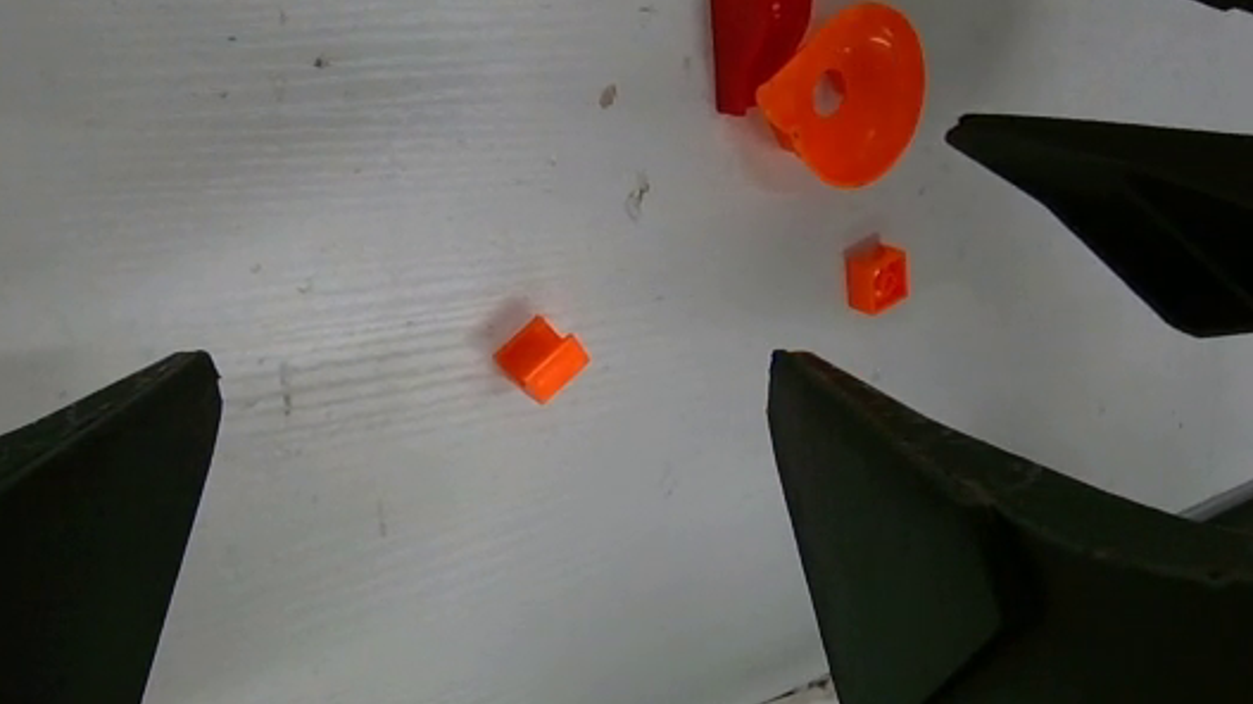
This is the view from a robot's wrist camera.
From the lens, the tiny orange brick located at (540,357) is about 21.7 centimeters away.
The physical width of the tiny orange brick located at (540,357) comes out to 1.8 centimeters.
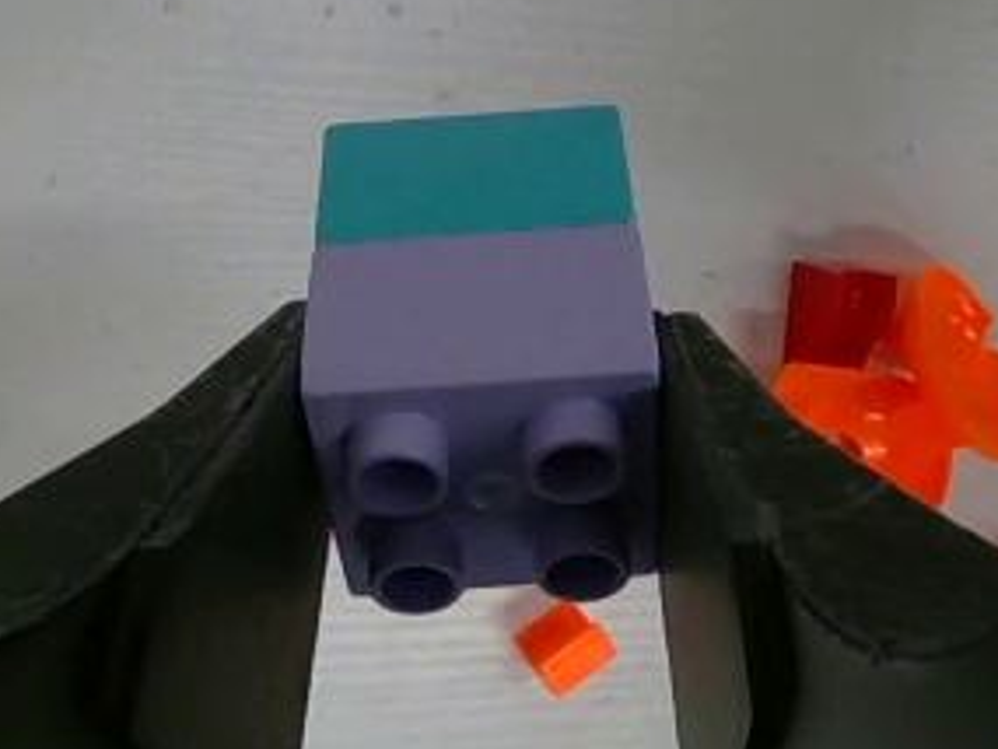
From the lens, the lilac-and-teal brick located at (481,341) is about 12.4 centimeters away.
The physical width of the lilac-and-teal brick located at (481,341) comes out to 3.2 centimeters.
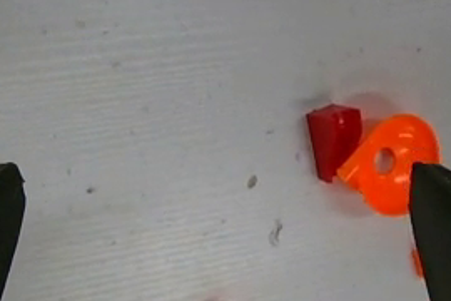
From the lens, the red brick located at (333,139) is about 28.3 centimeters away.
The physical width of the red brick located at (333,139) comes out to 2.1 centimeters.
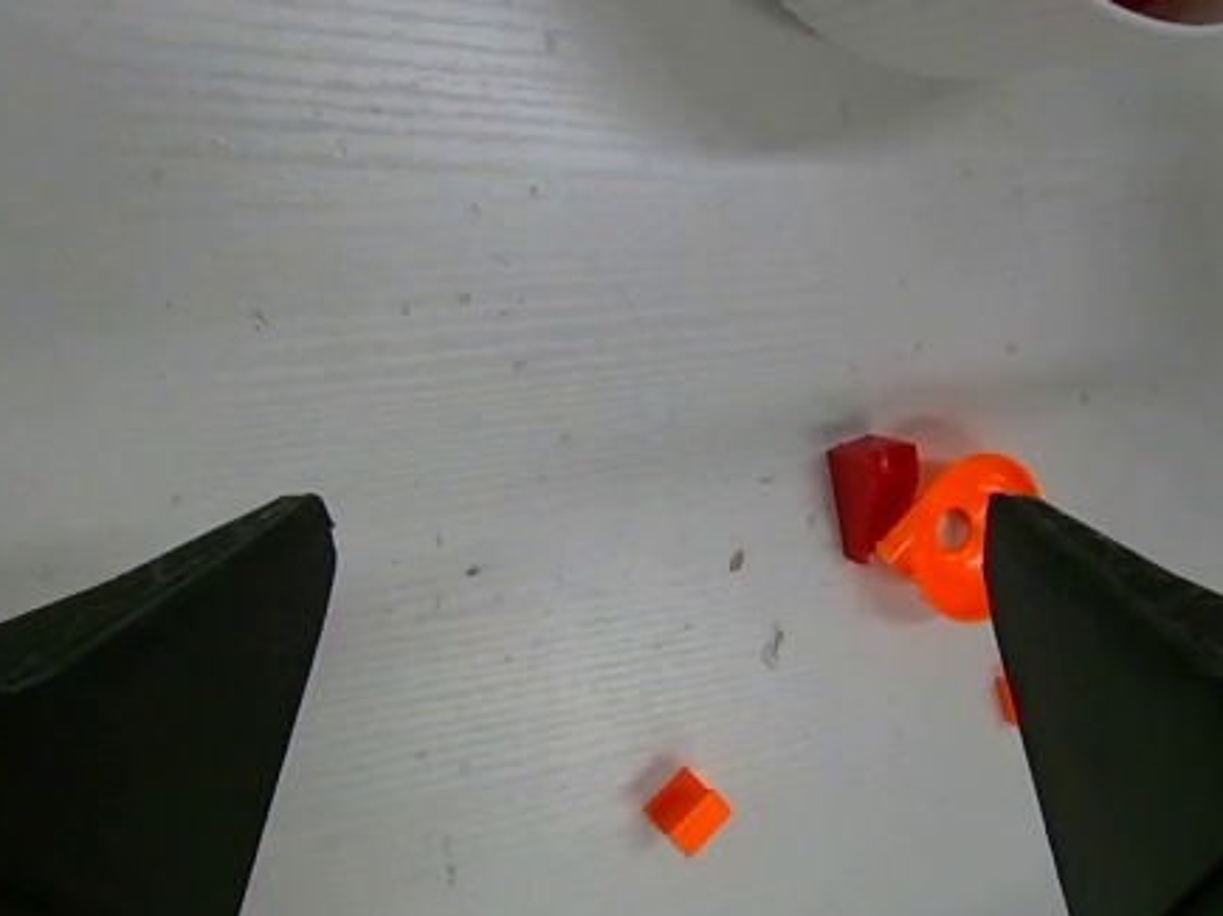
From the lens, the small orange brick located at (686,810) is about 27.6 centimeters away.
The physical width of the small orange brick located at (686,810) comes out to 1.8 centimeters.
